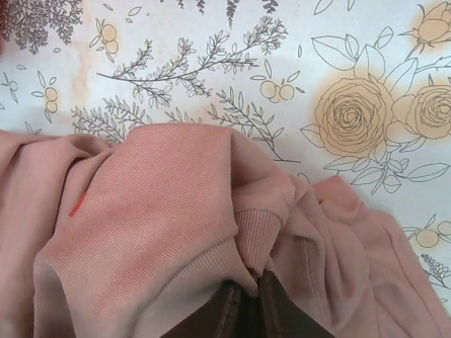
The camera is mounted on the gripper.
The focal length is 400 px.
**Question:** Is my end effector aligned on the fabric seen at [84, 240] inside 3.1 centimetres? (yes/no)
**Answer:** no

